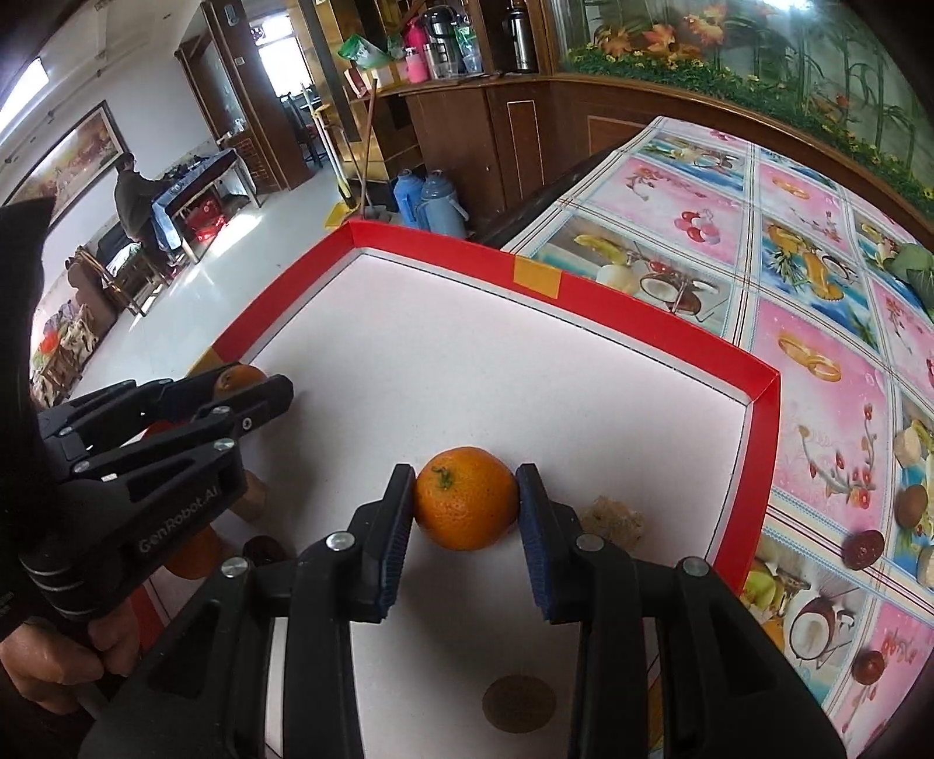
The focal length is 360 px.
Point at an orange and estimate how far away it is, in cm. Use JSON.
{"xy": [465, 491], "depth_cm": 10.2}
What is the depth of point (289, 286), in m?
0.20
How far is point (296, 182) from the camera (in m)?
2.86
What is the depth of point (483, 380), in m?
0.16
